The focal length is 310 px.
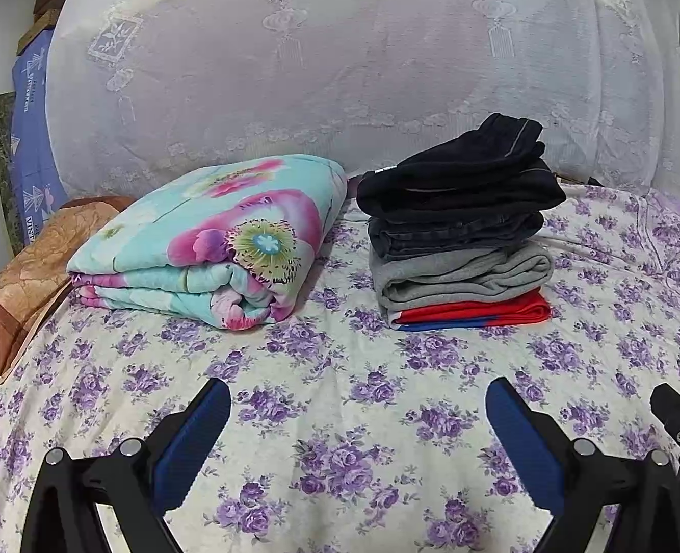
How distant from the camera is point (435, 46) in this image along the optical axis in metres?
0.509

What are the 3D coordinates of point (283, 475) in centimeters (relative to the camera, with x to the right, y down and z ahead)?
(-4.7, 15.7, 21.2)

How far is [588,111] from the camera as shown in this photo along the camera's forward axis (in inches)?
17.99

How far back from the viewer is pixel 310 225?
447 millimetres

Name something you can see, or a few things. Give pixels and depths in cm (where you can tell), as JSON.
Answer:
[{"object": "brown pillow", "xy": [14, 297]}, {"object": "purple-flowered sheet", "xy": [360, 470], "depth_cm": 22.0}, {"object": "lace-covered headboard", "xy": [360, 88]}, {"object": "folded floral quilt", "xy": [212, 251], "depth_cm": 35.0}]

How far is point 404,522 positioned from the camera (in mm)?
177

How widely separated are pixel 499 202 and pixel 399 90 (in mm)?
412

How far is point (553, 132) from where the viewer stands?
1.673ft

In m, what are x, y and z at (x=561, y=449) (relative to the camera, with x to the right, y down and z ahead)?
(0.059, 0.045, 0.059)

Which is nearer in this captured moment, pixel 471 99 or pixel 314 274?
pixel 314 274

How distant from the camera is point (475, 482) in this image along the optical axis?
19.8cm

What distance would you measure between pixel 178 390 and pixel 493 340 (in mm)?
367

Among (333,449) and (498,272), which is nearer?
(333,449)

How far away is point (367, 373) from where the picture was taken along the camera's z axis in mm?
319

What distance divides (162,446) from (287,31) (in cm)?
74.6

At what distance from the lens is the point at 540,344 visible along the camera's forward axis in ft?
1.071

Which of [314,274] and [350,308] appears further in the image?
[314,274]

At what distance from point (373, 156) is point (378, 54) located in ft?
0.781
